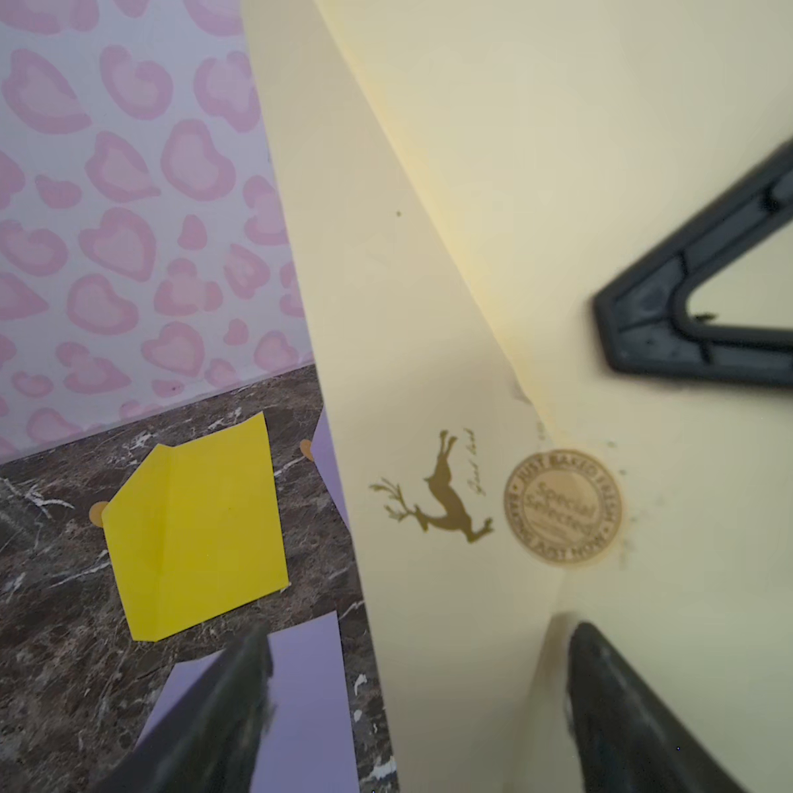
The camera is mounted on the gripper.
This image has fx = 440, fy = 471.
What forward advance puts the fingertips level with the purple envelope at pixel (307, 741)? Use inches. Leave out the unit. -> 4.2
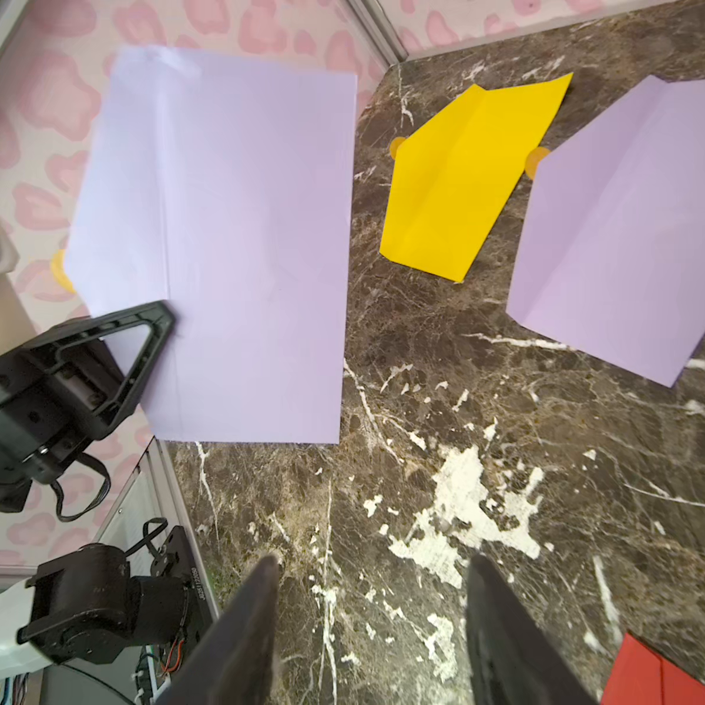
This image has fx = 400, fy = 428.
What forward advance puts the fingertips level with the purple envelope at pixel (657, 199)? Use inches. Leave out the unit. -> 9.8
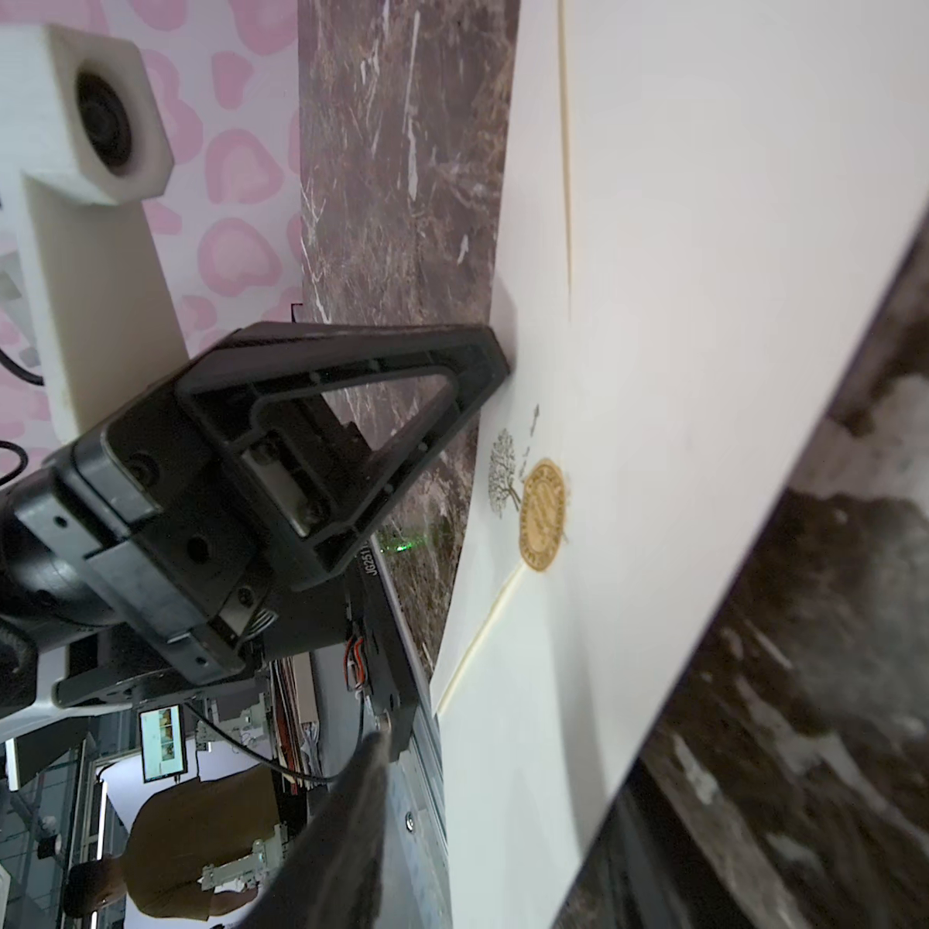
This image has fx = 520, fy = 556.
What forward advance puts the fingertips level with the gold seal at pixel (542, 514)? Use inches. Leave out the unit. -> 2.1
